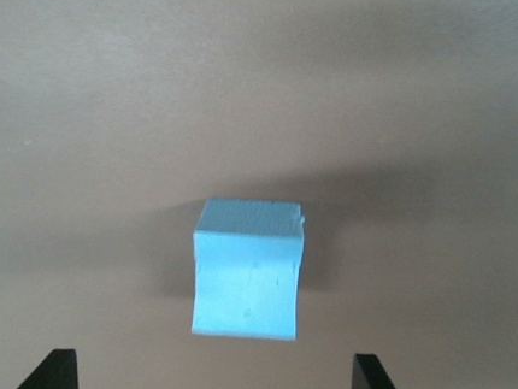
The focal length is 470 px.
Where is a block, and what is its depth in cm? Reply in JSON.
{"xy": [247, 282], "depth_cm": 24.9}
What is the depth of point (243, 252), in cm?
24.3
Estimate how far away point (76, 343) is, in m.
0.336
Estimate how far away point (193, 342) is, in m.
0.330
